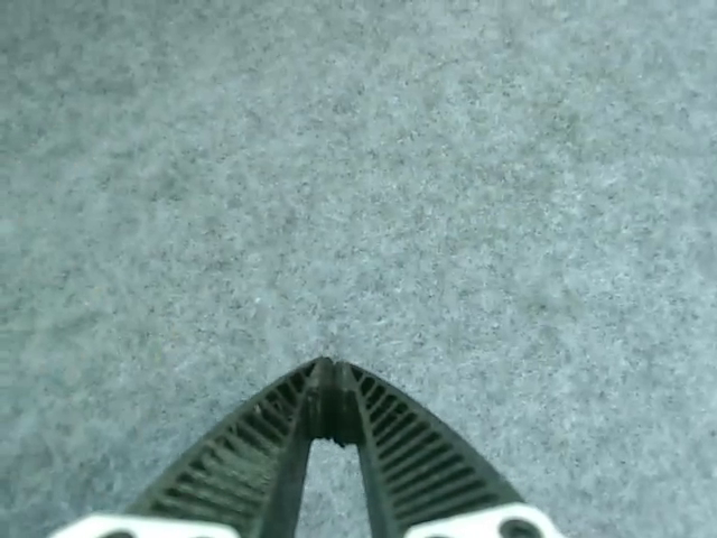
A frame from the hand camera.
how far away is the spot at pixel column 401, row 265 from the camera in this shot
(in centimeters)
Around 18.0 centimeters.
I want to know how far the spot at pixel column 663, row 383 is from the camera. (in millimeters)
About 169 millimeters from the camera.
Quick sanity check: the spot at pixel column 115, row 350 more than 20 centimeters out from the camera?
no
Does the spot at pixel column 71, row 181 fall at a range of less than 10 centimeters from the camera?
no
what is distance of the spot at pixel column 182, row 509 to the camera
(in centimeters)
I'd say 7.8 centimeters.
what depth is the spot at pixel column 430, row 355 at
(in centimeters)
About 16.9 centimeters.
